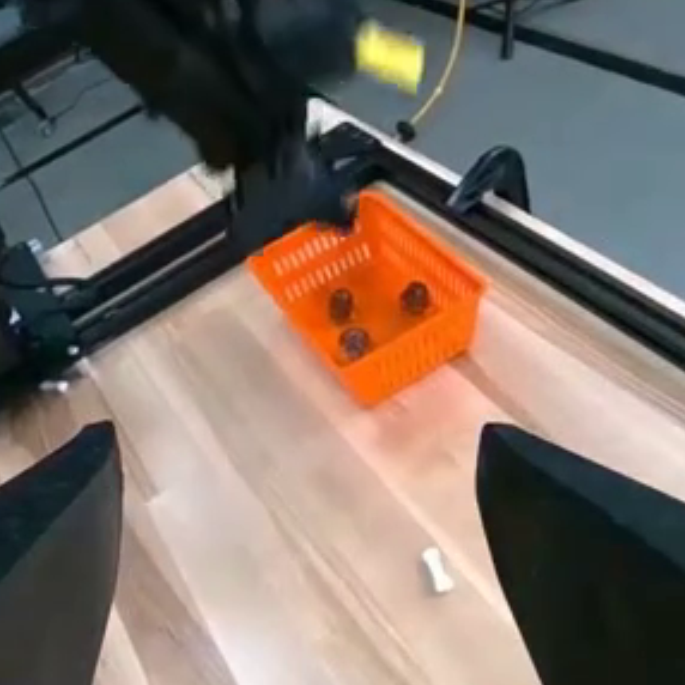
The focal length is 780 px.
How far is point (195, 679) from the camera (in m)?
0.426
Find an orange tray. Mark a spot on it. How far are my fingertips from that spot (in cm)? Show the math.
Where the fingertips would meet: pixel (315, 455), depth ~ 10.9 cm
Orange tray: pixel (365, 262), depth ~ 61.4 cm
Forward = object depth - fingertip depth = 61.4 - 10.9 = 50.5 cm
Right of the fingertips ~ 8.8 cm
Down from the fingertips ~ -6.6 cm
Total distance = sqrt(forward**2 + right**2 + down**2) = sqrt(50.5**2 + 8.8**2 + (-6.6)**2) = 51.7 cm
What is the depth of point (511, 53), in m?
2.402
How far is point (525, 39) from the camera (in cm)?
245.1
